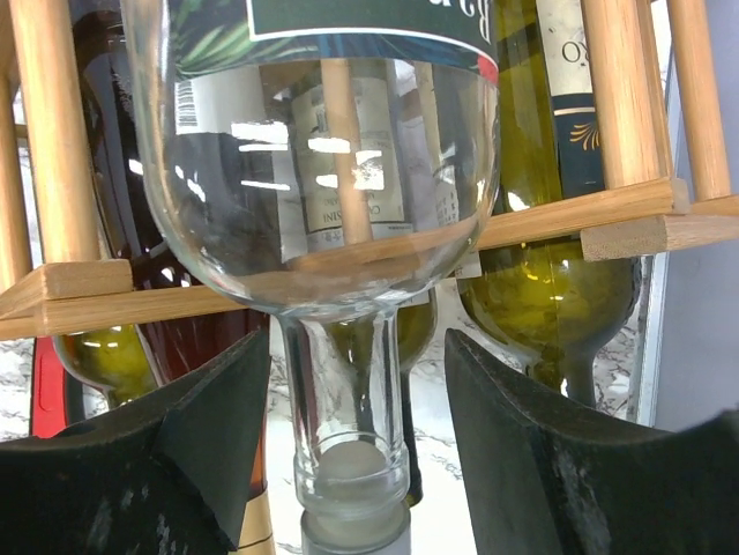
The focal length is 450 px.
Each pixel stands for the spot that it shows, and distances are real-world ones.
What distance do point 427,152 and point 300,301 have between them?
0.140ft

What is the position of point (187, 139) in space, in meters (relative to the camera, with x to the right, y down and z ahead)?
(-0.036, -0.028, 0.088)

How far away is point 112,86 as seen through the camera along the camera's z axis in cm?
16.6

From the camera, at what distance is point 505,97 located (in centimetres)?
17.2

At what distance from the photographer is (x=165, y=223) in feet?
0.331

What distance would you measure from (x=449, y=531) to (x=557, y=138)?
0.307 metres

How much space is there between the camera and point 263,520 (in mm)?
207

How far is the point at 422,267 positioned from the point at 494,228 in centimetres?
4.5

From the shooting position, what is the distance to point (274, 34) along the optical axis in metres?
0.078

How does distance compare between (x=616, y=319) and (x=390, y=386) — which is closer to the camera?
(x=390, y=386)

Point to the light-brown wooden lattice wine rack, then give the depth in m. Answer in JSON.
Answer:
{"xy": [69, 295], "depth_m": 0.110}

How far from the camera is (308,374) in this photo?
12.2cm

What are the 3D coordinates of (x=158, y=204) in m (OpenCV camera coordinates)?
(-0.047, -0.017, 0.100)

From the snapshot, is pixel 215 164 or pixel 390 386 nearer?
pixel 215 164

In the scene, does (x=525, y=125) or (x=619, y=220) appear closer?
(x=619, y=220)

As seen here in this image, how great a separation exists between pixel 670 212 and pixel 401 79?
72mm

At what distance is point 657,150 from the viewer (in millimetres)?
115

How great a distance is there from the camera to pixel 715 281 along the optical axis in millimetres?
328

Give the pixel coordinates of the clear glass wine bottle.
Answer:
[313,162]
